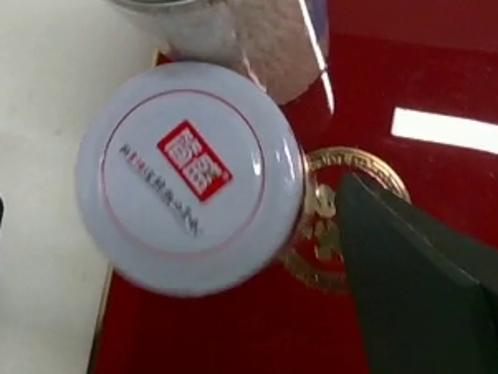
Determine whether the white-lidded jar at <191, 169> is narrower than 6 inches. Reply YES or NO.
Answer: YES
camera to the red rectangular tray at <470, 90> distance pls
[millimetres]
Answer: 250 millimetres
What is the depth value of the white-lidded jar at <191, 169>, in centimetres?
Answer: 17.1 centimetres
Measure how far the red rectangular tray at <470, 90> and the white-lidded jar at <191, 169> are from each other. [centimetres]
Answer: 13.6 centimetres
